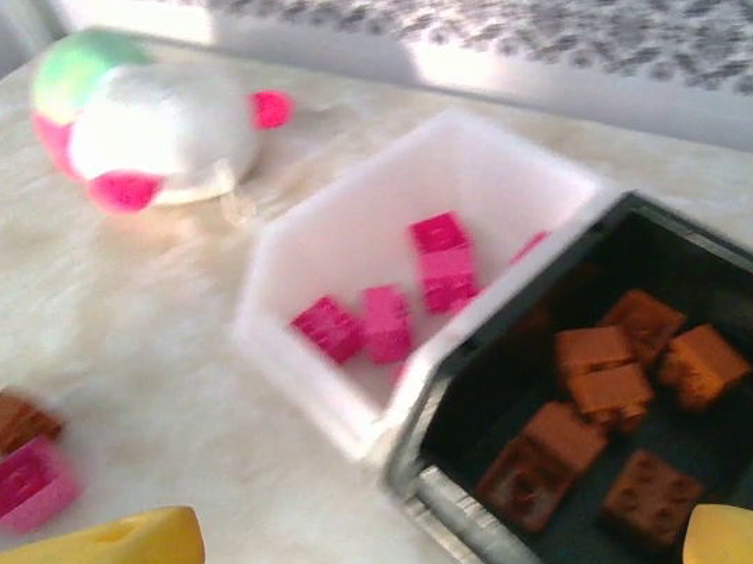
Q: Which side of the small orange-brown plastic brick located at (651,501), right or left from the camera's view, is farther from the magenta brick located at (37,485) for a hand to reach in?
A: right
Q: The gripper is over the magenta brick located at (37,485) and must go to the small orange-brown plastic brick located at (651,501). Which way across the image should it move, left or right?
A: right
